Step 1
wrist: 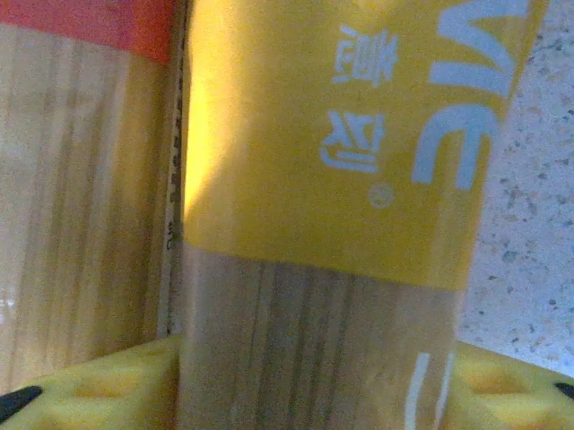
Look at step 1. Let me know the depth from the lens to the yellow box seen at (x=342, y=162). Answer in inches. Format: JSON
{"result_in": 2.3}

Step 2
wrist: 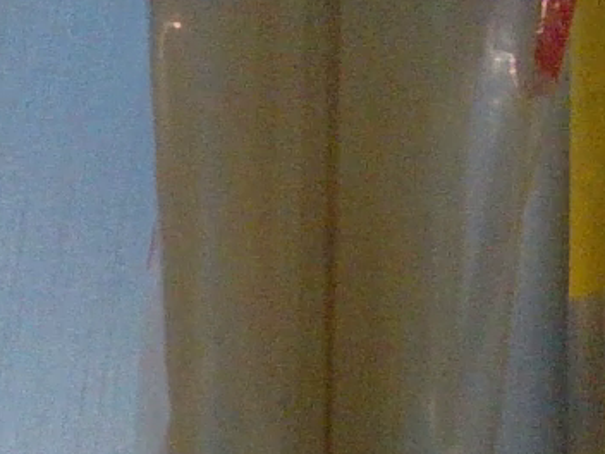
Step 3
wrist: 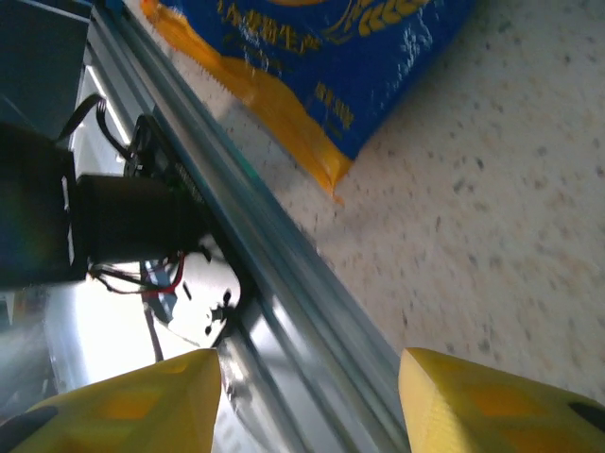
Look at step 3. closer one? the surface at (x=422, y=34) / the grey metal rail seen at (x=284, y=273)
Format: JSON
{"result": "surface at (x=422, y=34)"}

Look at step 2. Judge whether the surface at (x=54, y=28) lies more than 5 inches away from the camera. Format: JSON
{"result": true}

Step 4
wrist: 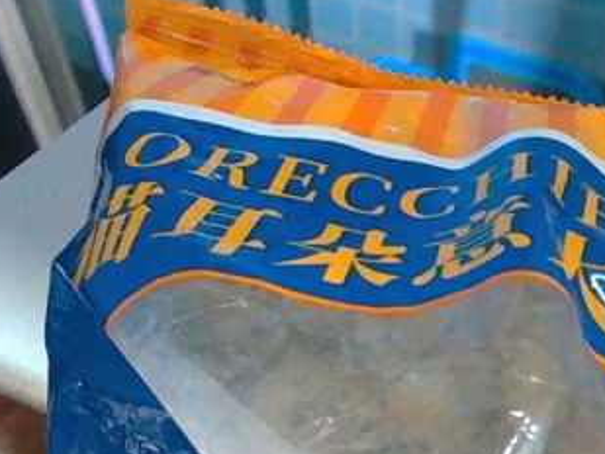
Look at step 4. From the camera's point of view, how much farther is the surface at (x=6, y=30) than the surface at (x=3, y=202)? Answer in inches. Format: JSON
{"result_in": 17.1}

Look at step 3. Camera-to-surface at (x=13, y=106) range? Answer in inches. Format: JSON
{"result_in": 17.6}

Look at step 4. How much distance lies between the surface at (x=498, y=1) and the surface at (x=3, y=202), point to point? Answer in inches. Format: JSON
{"result_in": 12.8}

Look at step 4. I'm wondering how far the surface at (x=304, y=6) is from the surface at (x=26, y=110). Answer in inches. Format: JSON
{"result_in": 14.6}

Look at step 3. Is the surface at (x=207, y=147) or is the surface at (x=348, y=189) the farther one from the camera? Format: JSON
{"result": "surface at (x=207, y=147)"}

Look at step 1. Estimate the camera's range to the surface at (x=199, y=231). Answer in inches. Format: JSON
{"result_in": 2.4}

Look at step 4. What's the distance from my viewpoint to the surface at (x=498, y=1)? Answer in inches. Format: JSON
{"result_in": 19.6}

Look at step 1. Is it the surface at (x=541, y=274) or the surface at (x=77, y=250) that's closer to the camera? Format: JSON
{"result": "surface at (x=77, y=250)"}

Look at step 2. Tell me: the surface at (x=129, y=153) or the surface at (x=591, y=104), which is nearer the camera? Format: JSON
{"result": "surface at (x=591, y=104)"}

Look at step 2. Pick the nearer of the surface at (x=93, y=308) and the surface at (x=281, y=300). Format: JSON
{"result": "surface at (x=281, y=300)"}

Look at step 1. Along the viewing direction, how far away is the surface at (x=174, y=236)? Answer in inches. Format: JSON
{"result_in": 3.2}

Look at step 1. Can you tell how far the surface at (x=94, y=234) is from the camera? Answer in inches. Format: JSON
{"result_in": 2.7}

